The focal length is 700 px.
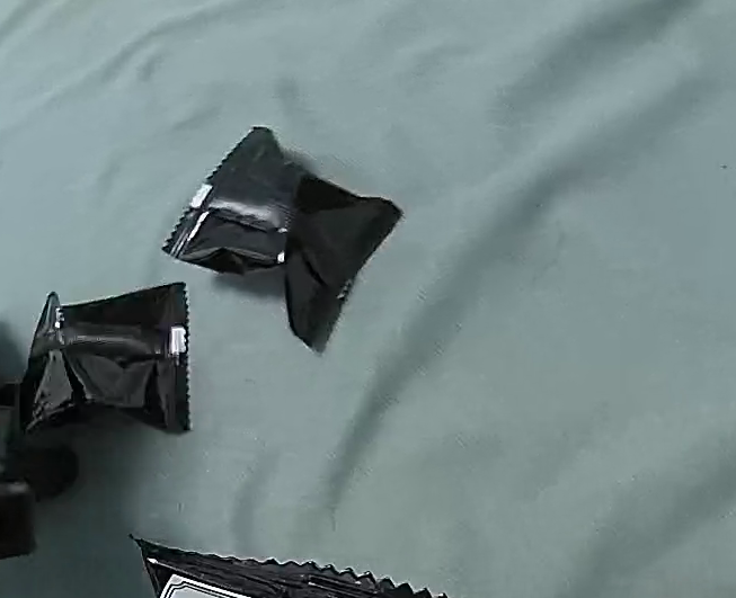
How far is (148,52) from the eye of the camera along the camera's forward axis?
313mm

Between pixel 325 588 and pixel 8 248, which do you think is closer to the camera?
pixel 325 588

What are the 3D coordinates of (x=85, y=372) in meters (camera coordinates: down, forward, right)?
(0.021, 0.218, -0.092)

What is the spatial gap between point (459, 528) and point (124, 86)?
24.5 centimetres

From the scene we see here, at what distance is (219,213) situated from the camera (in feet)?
0.744

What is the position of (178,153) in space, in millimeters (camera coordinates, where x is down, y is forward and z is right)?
(-62, 279, -75)

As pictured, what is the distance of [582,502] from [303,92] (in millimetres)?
185

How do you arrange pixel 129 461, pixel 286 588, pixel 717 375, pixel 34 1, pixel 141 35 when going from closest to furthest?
pixel 286 588 → pixel 717 375 → pixel 129 461 → pixel 141 35 → pixel 34 1

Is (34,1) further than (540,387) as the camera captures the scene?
Yes

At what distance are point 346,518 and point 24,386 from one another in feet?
0.398

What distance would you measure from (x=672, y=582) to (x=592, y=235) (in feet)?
0.357

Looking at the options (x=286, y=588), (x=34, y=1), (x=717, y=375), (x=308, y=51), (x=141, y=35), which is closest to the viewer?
(x=286, y=588)

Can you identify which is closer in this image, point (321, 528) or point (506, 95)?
point (321, 528)

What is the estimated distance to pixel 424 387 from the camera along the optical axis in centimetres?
21.3

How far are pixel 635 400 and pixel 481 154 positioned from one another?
99mm

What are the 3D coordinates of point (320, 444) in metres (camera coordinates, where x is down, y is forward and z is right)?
(0.044, 0.213, -0.014)

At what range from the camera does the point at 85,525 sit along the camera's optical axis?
0.221m

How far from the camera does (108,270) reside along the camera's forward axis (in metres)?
0.263

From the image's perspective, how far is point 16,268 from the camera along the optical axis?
0.278 m

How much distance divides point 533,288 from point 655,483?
0.229 feet

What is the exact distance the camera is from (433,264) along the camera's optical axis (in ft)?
0.751

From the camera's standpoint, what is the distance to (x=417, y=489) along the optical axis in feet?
0.657

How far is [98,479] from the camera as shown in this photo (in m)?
0.226
